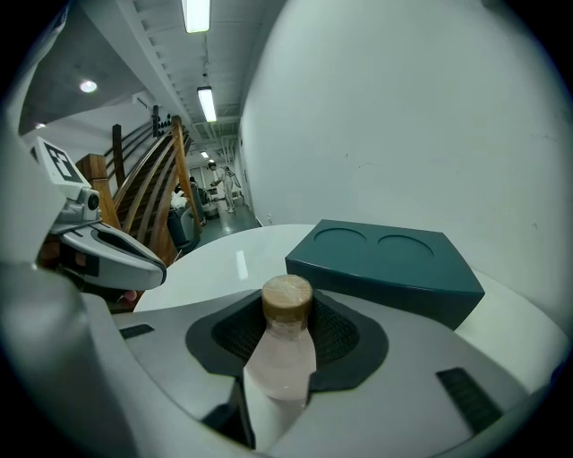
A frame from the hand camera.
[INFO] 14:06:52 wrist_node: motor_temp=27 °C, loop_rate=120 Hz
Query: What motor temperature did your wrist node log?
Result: The logged motor temperature was 27 °C.
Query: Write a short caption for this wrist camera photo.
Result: Gripper at a white table
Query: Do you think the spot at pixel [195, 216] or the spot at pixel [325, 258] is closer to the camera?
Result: spot at pixel [325, 258]
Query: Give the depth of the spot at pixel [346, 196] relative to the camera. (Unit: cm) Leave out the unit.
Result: 46.0
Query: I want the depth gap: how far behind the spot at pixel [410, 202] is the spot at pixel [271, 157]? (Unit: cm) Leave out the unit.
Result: 92.8
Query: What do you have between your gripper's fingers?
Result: A small, pale bottle with a wooden-looking cap is between my gripper's fingers.
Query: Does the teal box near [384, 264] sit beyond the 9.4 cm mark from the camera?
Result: Yes.
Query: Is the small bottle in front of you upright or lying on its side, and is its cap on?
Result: It looks upright, with its cap on.
